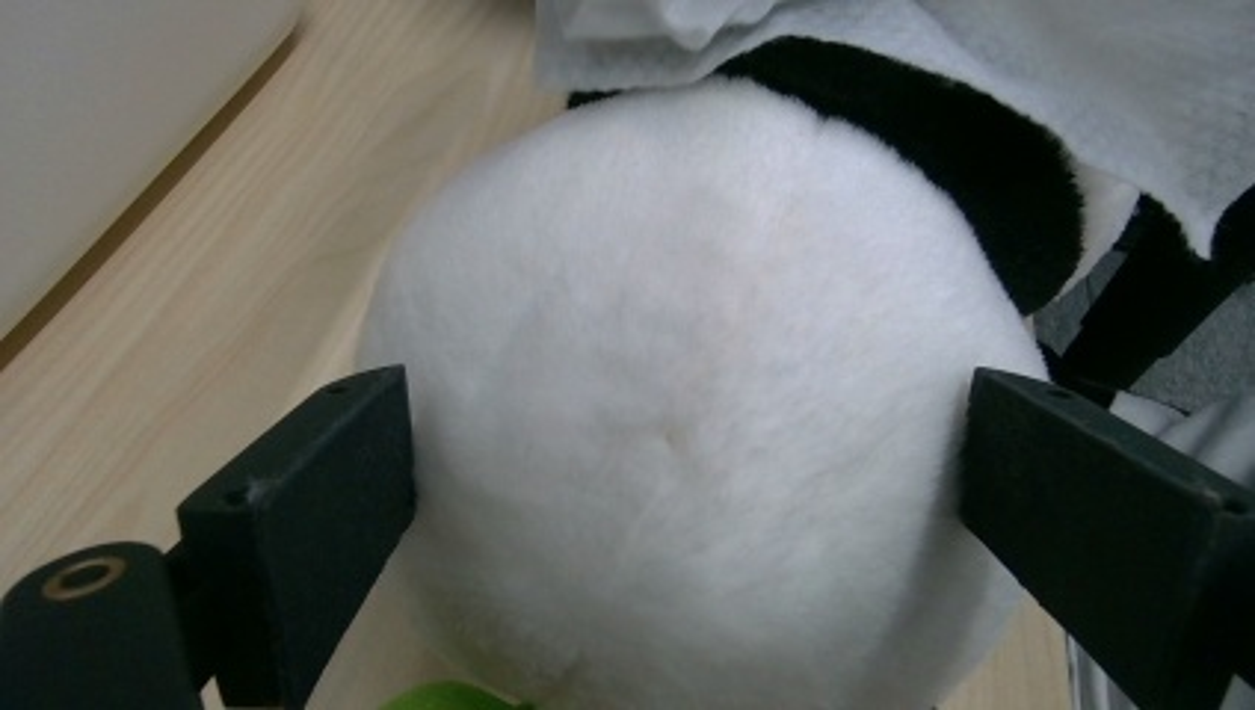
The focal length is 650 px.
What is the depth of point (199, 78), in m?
0.229
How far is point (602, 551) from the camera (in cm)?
7.8
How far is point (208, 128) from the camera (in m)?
0.249
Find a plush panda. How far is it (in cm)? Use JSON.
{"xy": [702, 294], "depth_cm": 8.3}
